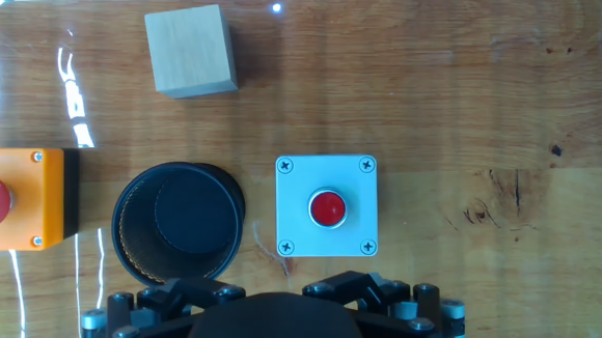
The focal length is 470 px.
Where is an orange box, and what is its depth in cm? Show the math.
Location: (35, 171)
Endpoints: (14, 148), (14, 249)
Apparent size = 249 - 148 = 101 px
Actual size ~ 7.5 cm
Depth = focal length * actual size / apparent size = 470 * 7.5 / 101 = 34.9 cm
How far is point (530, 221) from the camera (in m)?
0.42
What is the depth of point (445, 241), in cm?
42.3
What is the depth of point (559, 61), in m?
0.43
